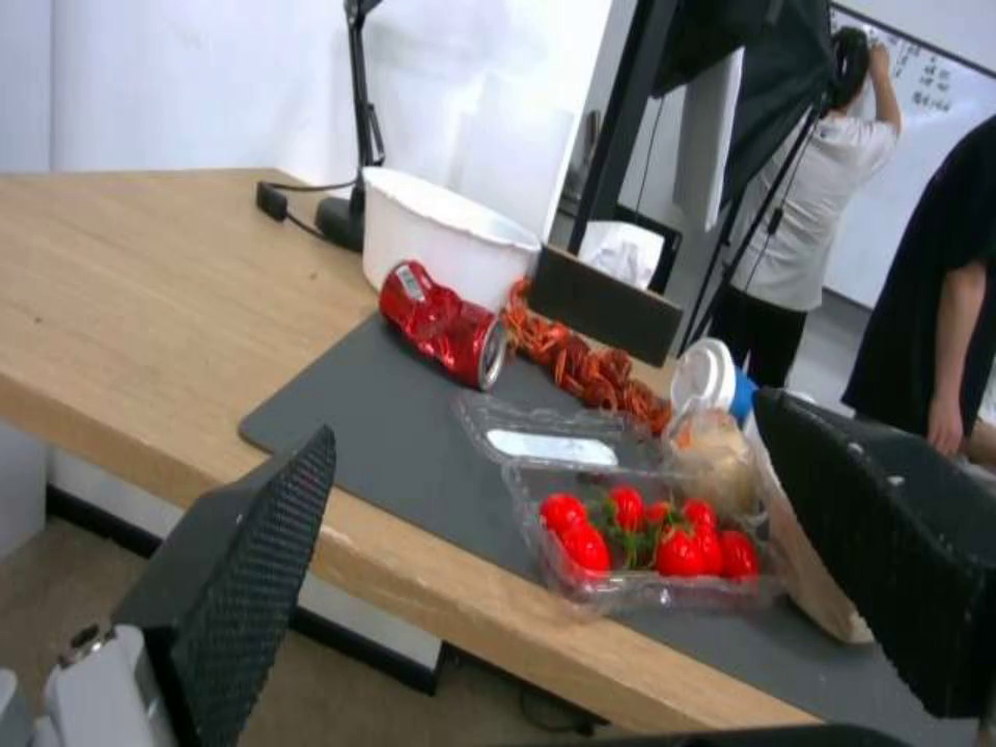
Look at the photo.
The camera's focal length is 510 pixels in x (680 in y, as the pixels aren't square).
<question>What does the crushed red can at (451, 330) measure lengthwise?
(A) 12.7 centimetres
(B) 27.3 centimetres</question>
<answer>A</answer>
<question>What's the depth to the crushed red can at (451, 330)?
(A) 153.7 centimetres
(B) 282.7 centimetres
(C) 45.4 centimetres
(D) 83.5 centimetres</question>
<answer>C</answer>
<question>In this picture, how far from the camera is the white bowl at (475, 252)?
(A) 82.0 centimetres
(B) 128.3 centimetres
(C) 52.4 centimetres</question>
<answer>C</answer>
